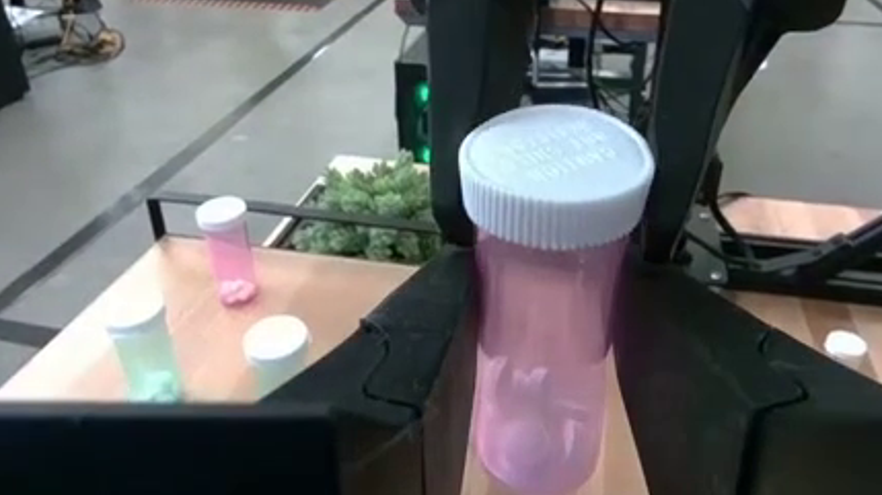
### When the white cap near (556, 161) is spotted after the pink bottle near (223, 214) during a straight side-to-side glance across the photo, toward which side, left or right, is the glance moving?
right

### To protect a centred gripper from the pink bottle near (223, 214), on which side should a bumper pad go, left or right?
left

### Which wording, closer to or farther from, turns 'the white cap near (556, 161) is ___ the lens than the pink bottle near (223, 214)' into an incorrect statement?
farther from

